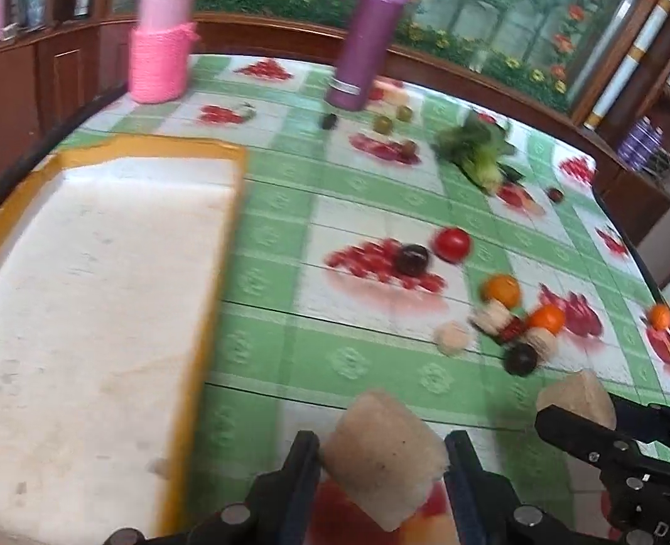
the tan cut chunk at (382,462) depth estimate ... 9.7 cm
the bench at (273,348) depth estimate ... 22.3 cm
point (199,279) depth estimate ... 24.4 cm
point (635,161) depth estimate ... 115.0 cm
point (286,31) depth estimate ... 106.1 cm
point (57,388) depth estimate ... 16.8 cm
